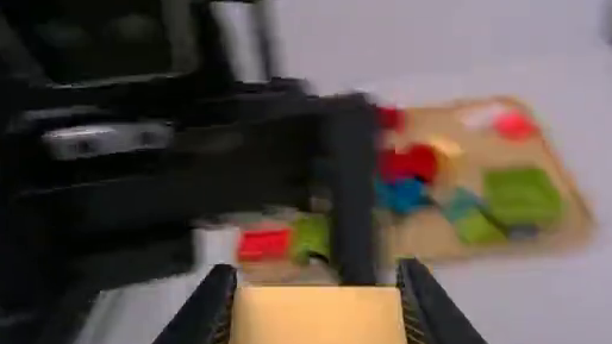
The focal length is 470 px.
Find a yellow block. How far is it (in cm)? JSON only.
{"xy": [317, 341], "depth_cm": 7.8}
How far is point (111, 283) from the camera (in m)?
0.171
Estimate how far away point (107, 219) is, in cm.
16.4
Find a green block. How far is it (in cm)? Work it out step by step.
Location: (522, 194)
Edges: (485, 196), (560, 196)
Span in the image = 560 − 485 = 75 px
Real span ≈ 6.9 cm
Depth = focal length × real span / span in the image = 470 × 6.9 / 75 = 43.2 cm
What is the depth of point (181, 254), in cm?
17.1
